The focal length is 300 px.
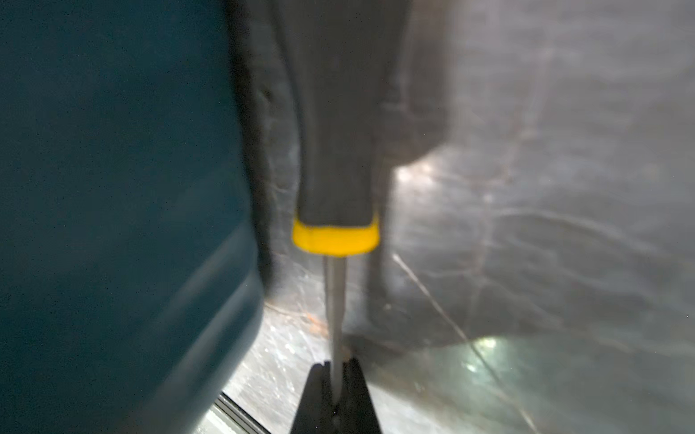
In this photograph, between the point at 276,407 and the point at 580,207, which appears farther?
the point at 276,407

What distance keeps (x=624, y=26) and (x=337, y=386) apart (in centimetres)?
8.6

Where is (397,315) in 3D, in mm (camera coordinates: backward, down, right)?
(-72, 22, 12)

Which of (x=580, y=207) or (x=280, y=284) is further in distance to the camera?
(x=280, y=284)

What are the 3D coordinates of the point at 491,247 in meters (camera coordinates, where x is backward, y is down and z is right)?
(-0.050, 0.005, 0.023)

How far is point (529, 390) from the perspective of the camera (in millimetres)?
64

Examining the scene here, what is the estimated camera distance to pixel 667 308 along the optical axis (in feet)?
0.139

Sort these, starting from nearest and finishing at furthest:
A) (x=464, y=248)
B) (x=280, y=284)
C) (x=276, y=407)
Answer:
(x=464, y=248), (x=280, y=284), (x=276, y=407)

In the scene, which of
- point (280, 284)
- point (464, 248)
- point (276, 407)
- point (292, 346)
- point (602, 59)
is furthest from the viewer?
point (276, 407)

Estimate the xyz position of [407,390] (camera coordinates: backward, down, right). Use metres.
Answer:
(-0.089, 0.047, 0.017)

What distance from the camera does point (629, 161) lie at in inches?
1.41

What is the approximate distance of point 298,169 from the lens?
62mm

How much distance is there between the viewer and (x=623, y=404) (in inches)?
2.14

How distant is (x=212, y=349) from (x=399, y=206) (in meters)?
0.050

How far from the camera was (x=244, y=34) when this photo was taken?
0.165 ft

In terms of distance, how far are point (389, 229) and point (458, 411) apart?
0.055 meters

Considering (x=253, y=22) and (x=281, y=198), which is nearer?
(x=253, y=22)

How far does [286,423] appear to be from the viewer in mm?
179

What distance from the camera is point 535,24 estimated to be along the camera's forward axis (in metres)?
0.033

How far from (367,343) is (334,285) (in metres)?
0.023

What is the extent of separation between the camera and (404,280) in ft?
0.212

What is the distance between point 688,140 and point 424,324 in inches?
2.00

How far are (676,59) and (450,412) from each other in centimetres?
8.3
